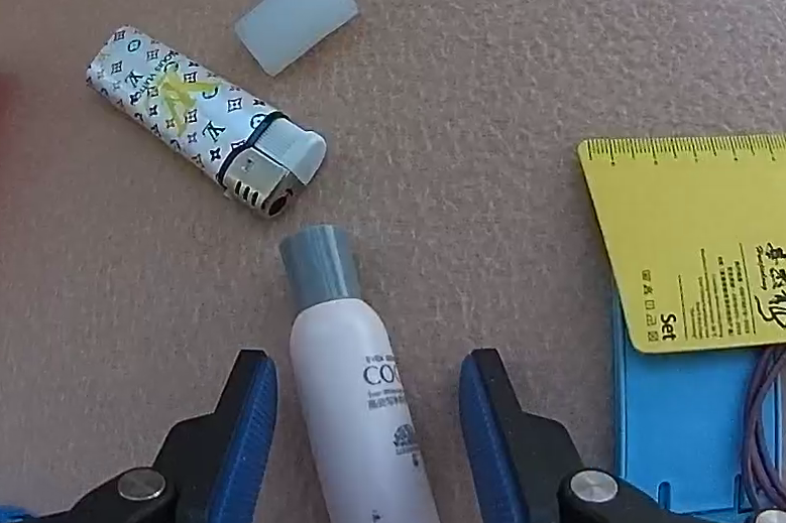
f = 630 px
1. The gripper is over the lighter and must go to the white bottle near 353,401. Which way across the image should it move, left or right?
right
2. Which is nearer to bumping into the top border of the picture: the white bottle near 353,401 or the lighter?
the lighter
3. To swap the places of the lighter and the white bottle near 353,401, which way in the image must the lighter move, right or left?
right
